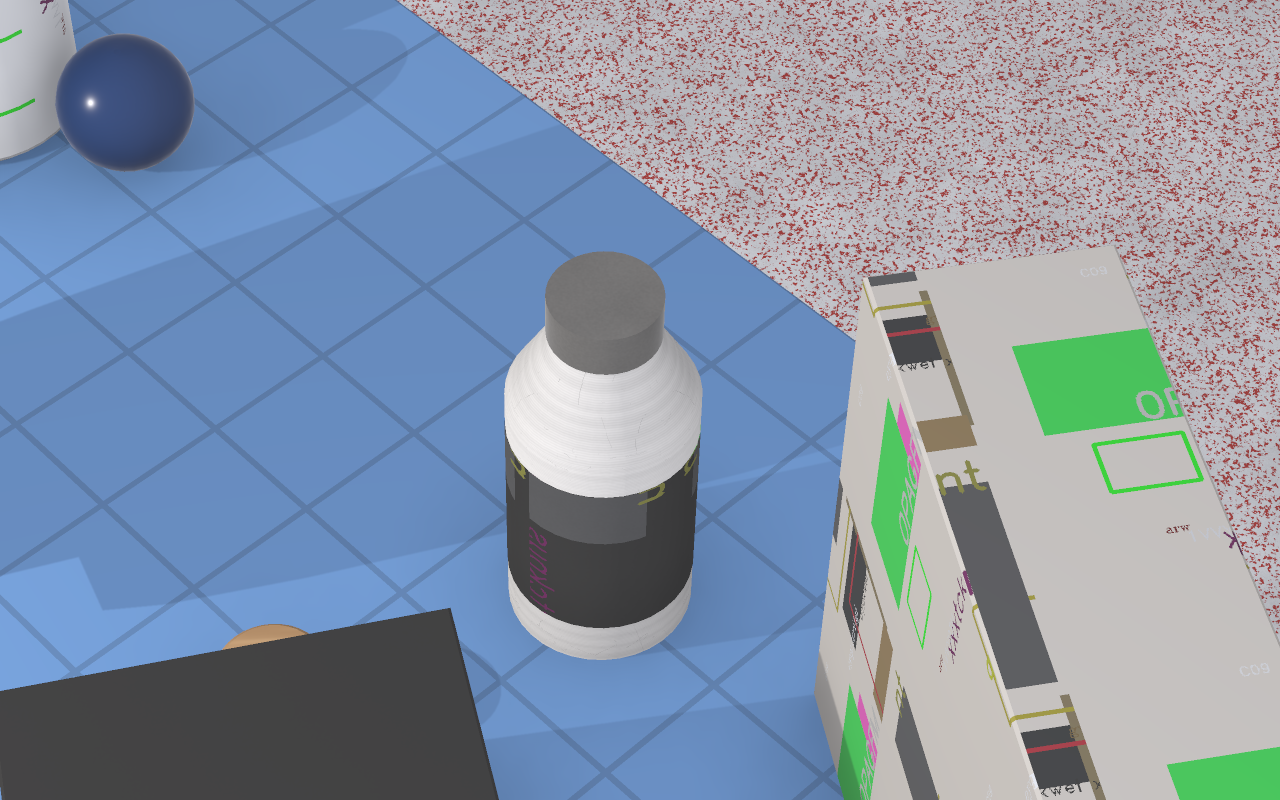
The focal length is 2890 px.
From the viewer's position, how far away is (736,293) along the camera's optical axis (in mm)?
883

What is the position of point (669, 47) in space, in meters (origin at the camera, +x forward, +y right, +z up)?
(2.021, 0.021, 0.247)

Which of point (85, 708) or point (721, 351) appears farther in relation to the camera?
point (721, 351)

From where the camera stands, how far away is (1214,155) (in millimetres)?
1963

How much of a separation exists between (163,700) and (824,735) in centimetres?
18.2

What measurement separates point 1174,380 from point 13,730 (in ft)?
4.052

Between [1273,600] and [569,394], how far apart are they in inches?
42.40

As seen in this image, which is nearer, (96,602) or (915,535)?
(915,535)

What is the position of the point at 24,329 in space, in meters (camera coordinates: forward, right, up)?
(0.868, -0.185, 0.021)

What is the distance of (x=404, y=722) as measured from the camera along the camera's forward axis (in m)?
0.705

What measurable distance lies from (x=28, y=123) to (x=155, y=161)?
0.043 metres

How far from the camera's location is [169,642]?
795 mm

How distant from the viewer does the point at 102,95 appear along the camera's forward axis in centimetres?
88.0

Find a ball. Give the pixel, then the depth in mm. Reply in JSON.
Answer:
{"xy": [125, 102], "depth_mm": 880}

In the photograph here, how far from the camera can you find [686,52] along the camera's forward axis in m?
2.018

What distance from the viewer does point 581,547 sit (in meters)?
0.756

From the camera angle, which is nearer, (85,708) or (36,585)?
(85,708)

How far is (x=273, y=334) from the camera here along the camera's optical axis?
2.850 feet
